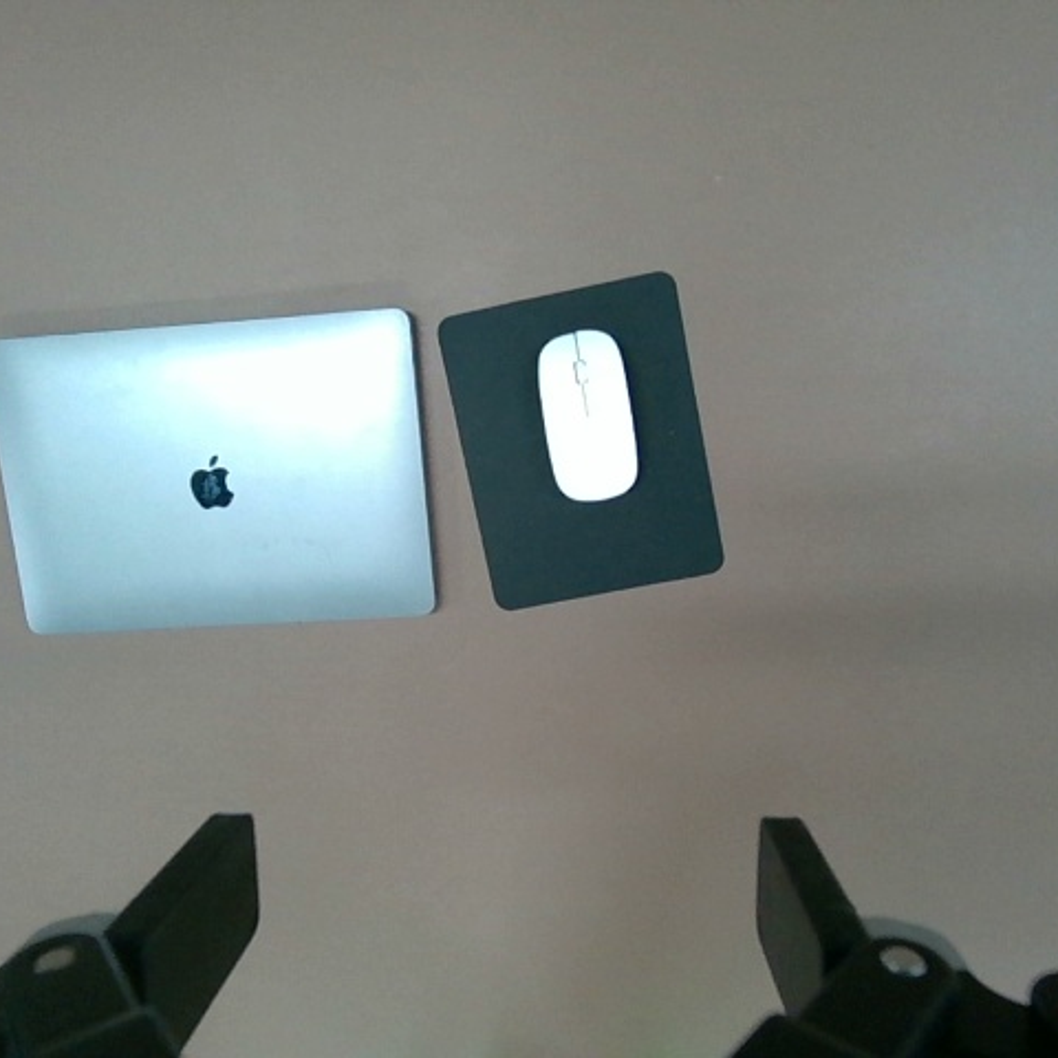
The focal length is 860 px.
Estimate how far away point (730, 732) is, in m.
0.617
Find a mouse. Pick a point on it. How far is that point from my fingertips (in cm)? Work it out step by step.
Where the fingertips would meet: pixel (506, 861), depth ≈ 16.4 cm
Mouse: pixel (589, 415), depth ≈ 56.4 cm
Ahead = object depth − fingertip depth = 56.4 − 16.4 = 40.0 cm
Right of the fingertips ≈ 3.0 cm
Down from the fingertips ≈ -14.3 cm
Straight-line distance = √(ahead² + right² + down²) = √(40.0² + 3.0² + (-14.3)²) = 42.6 cm
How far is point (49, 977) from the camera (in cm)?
10.0
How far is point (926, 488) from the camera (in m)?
0.584
